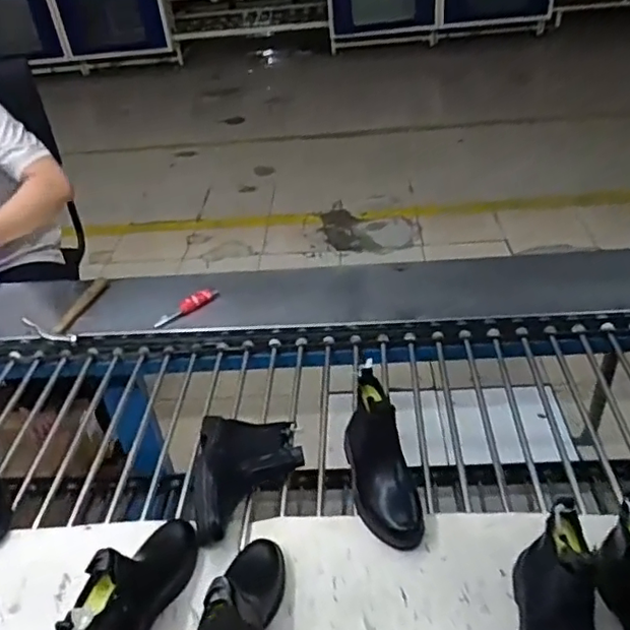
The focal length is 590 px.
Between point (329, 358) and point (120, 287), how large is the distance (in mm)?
561

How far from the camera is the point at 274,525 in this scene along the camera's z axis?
0.916 m

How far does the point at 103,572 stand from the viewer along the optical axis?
723 mm

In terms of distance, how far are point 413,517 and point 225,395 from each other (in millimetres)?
485

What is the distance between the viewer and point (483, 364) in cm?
121.2

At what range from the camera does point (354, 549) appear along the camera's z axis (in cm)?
88.4

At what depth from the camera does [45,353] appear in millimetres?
1347

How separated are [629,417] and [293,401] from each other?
67.9 centimetres

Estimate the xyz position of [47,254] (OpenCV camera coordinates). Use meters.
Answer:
(-0.798, -0.180, 1.768)

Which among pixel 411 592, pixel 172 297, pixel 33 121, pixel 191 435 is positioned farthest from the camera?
pixel 33 121

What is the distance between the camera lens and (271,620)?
79.9cm

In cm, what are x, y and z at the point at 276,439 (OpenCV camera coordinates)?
(-6.8, 22.3, 106.4)

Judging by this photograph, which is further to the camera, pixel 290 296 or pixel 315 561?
pixel 290 296

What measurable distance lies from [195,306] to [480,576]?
850mm

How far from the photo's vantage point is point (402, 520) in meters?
0.897

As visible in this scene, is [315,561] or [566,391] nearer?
[315,561]

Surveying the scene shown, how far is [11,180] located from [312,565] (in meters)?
1.283

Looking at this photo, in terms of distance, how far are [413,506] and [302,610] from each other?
21.9 centimetres

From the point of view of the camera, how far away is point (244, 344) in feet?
4.346

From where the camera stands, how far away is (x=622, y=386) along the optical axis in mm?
1192

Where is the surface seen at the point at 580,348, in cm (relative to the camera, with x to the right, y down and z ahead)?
(56.0, 7.0, 125.0)

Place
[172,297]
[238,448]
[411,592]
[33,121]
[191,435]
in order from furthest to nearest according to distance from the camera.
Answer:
[33,121], [172,297], [191,435], [238,448], [411,592]

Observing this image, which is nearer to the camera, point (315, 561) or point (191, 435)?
point (315, 561)
